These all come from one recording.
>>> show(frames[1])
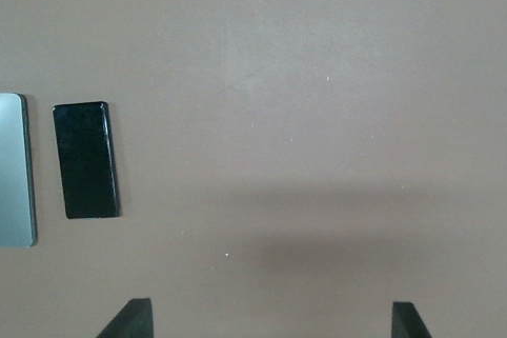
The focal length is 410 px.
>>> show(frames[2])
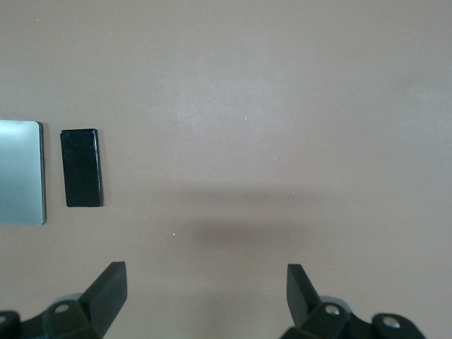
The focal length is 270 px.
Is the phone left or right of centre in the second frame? Left
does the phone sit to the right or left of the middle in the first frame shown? Left
